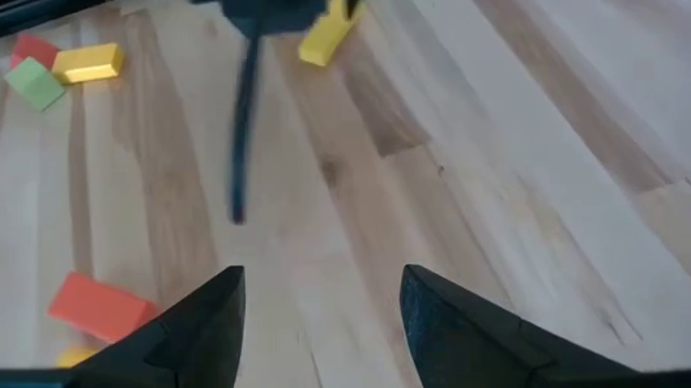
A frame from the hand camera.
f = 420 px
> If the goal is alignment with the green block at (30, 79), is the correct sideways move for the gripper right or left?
Left
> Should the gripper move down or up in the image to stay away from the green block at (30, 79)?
Down
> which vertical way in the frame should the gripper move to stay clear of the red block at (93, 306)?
Up
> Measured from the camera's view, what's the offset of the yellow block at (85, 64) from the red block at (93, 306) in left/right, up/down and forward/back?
Left 6.4 centimetres, up 19.2 centimetres, forward 12.4 centimetres
